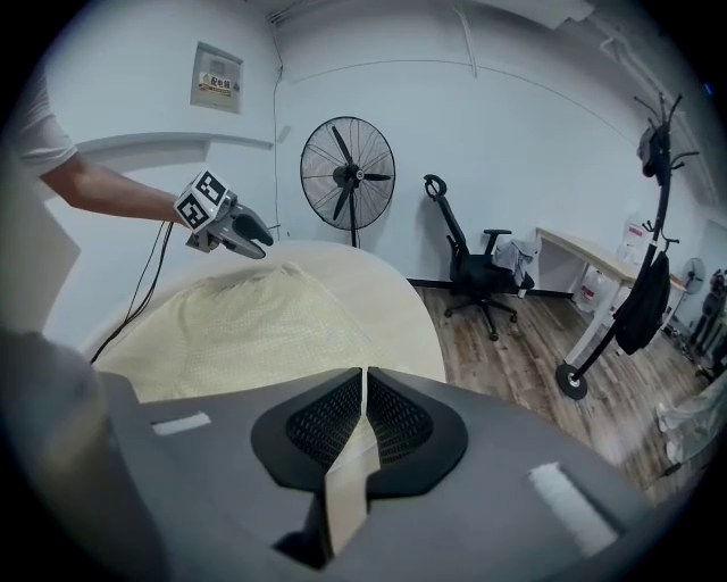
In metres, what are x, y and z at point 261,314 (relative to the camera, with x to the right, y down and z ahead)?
(-0.171, 0.049, 0.259)

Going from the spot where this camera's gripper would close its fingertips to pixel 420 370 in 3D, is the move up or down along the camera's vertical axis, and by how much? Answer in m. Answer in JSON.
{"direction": "down", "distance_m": 0.040}

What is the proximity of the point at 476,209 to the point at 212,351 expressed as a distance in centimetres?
175.7

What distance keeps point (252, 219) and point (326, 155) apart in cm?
89.3

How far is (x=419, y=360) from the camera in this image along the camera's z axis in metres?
0.18

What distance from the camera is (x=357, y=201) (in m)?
1.19

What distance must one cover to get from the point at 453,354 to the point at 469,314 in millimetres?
488

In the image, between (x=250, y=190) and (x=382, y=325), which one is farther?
(x=250, y=190)

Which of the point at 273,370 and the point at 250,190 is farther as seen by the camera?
the point at 250,190

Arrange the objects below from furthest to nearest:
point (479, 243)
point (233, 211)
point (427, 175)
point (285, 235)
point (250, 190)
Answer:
1. point (285, 235)
2. point (479, 243)
3. point (250, 190)
4. point (427, 175)
5. point (233, 211)

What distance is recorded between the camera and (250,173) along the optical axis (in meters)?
1.11

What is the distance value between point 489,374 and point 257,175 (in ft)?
7.37

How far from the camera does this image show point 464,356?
0.98 metres

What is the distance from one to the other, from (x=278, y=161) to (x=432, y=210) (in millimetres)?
1459

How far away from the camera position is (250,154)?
104.4 cm

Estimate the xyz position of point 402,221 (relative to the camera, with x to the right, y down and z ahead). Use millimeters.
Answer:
(339, -567, 1456)

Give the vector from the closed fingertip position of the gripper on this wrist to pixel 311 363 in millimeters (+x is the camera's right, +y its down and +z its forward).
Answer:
(-54, 37, 76)

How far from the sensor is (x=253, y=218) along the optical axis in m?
0.31

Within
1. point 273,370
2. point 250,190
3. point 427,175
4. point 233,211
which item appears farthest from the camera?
point 250,190

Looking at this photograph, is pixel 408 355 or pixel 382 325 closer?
pixel 408 355

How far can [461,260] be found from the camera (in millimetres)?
1096

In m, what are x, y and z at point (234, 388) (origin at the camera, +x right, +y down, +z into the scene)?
(-0.144, 0.114, 0.146)

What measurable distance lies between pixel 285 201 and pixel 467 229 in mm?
1692

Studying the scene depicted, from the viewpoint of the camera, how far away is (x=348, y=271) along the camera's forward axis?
1.283ft

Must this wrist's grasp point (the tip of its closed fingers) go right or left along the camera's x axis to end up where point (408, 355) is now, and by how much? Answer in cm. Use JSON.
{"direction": "right", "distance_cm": 5.8}

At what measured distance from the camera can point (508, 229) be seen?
4.111 ft

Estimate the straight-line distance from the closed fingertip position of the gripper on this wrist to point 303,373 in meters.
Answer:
0.10
